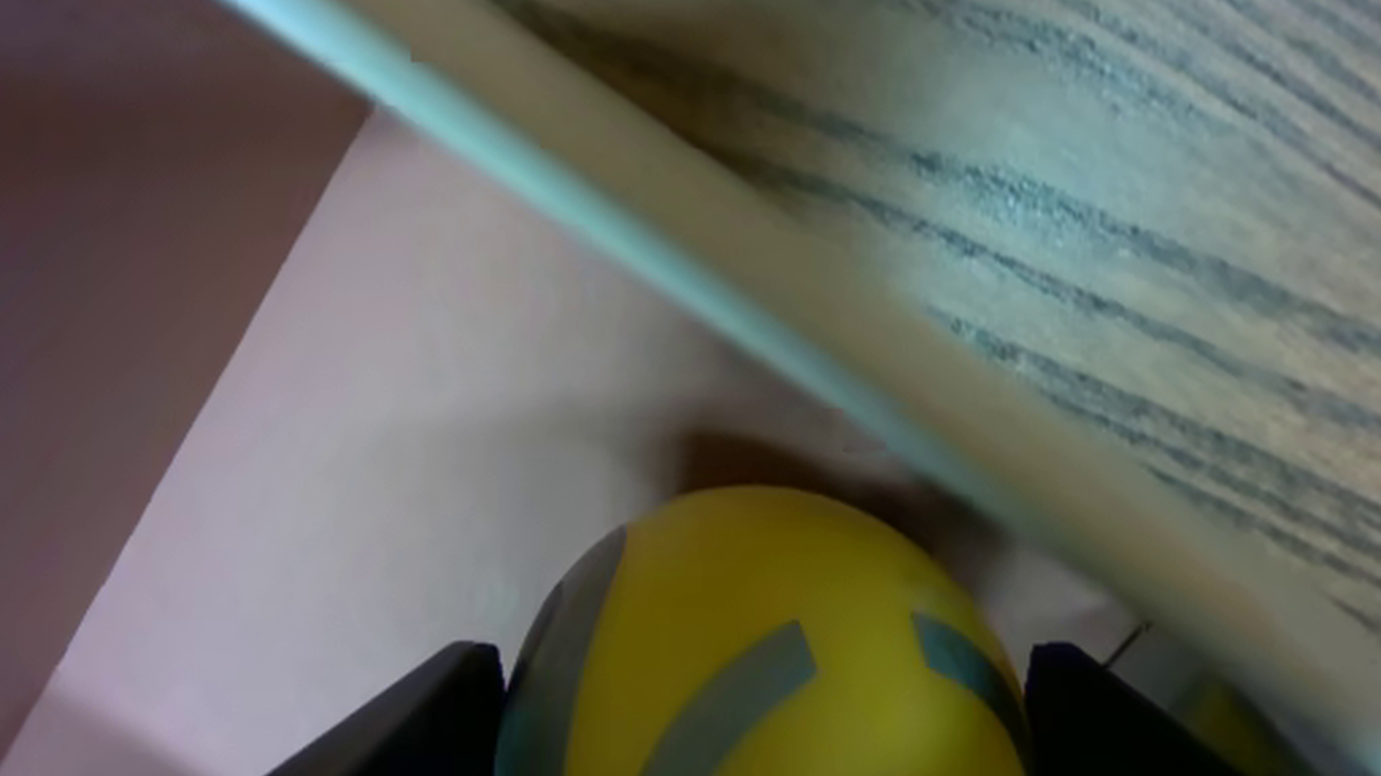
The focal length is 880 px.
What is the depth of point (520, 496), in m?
0.13
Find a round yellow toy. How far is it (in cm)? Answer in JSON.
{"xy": [766, 701], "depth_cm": 7.8}
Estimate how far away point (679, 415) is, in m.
0.13
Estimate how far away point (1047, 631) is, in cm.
12.9
